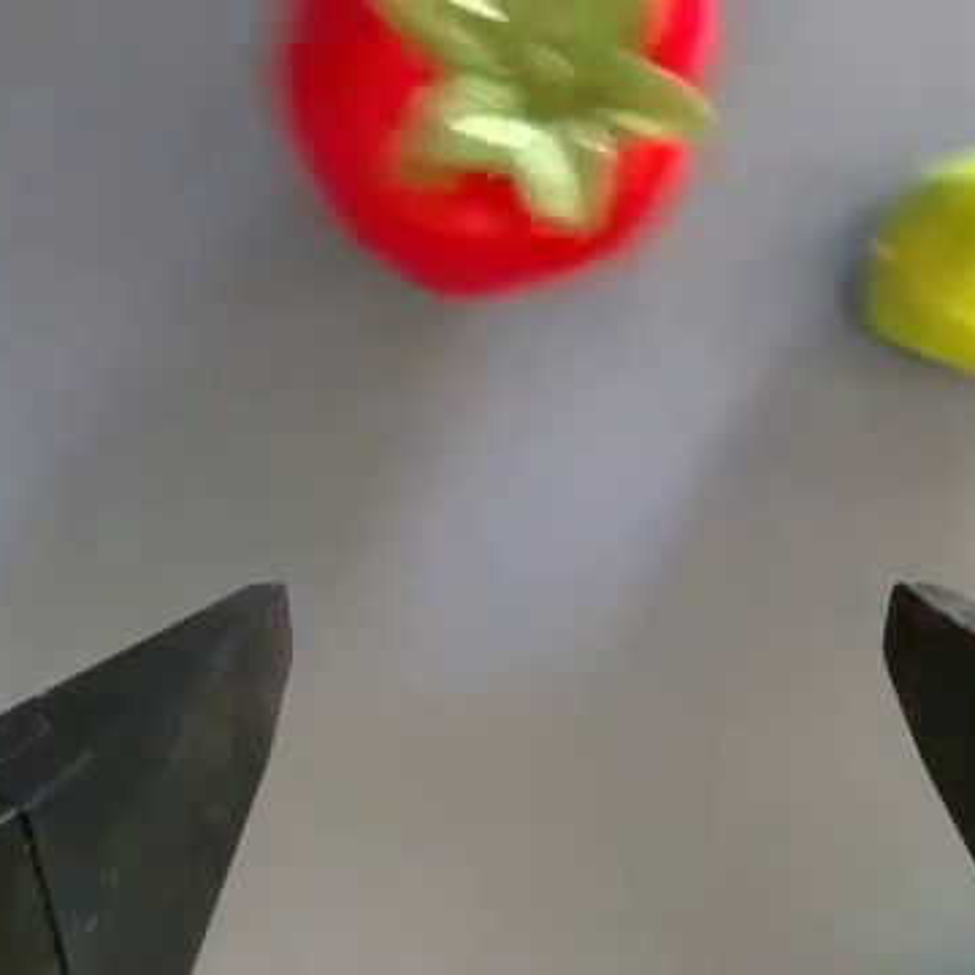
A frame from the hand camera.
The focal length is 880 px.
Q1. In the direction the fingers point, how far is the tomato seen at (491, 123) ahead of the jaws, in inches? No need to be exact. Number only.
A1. 1

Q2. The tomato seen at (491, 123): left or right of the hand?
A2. left

